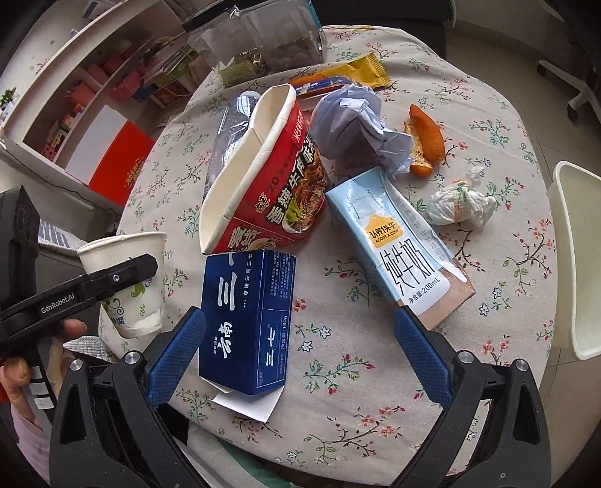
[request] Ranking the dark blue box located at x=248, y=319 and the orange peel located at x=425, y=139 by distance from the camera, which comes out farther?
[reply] The orange peel
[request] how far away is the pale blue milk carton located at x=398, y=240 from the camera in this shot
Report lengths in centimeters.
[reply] 14.4 centimeters
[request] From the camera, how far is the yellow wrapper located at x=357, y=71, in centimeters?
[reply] 23.1 centimeters
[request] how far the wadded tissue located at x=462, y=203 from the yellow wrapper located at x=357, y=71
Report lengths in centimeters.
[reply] 21.8 centimeters
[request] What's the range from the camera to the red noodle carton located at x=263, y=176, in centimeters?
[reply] 12.3 centimeters
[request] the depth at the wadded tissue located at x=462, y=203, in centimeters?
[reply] 13.9 centimeters
